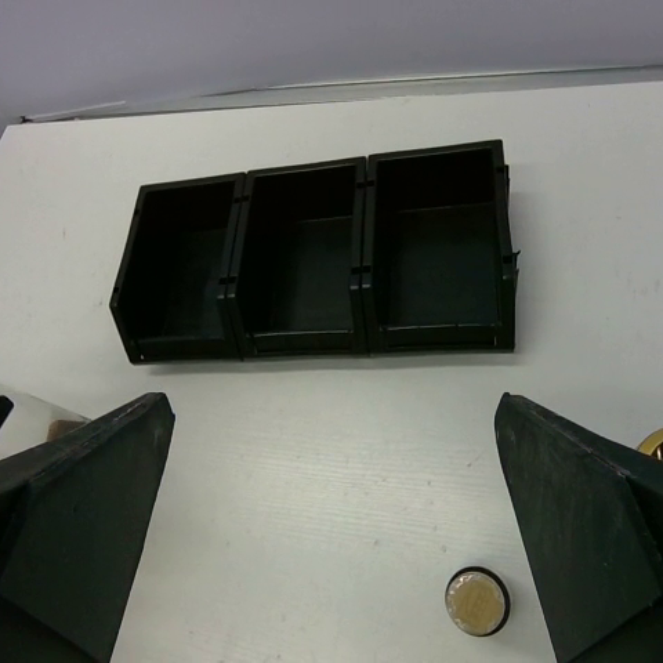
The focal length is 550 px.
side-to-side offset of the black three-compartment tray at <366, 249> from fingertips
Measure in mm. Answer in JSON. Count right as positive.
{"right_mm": 29}
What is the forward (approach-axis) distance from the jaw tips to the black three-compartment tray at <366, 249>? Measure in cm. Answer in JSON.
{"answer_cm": 27.1}
